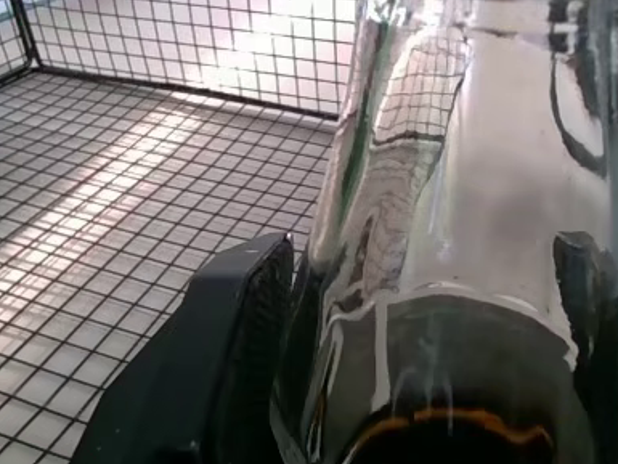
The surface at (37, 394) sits 219 millimetres from the camera.
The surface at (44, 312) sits 249 millimetres from the camera.
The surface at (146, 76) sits 416 millimetres from the camera.
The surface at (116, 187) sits 319 millimetres from the camera.
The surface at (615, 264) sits 69 millimetres from the camera.
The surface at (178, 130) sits 364 millimetres from the camera.
